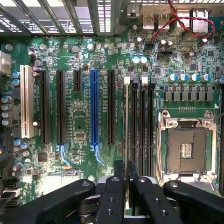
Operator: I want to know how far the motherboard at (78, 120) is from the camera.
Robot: It's about 9.0 in away.
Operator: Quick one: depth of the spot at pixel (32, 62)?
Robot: 8.8 in from the camera.
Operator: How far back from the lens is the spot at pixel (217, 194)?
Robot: Around 9.1 in.
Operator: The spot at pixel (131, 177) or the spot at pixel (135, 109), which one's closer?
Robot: The spot at pixel (131, 177).
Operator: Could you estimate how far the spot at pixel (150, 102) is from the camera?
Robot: Around 8.9 in.
